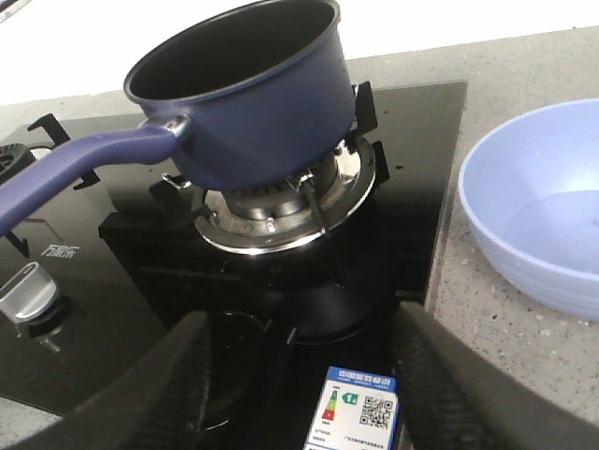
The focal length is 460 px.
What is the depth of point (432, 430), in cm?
9.0
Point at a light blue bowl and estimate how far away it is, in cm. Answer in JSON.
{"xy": [529, 178], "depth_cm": 30.1}
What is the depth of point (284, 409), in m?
0.270
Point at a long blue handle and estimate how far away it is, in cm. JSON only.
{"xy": [148, 144], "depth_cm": 27.6}
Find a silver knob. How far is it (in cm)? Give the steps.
Pixel: (30, 292)
Opposite edges: (11, 278), (42, 312)
Apparent size = sqrt((42 - 11)^2 + (312 - 278)^2) = 46 px
Actual size ≈ 4.1 cm
Distance from the camera = focal length * actual size / apparent size = 460 * 4.1 / 46 = 41.0 cm
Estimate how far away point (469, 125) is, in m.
0.436
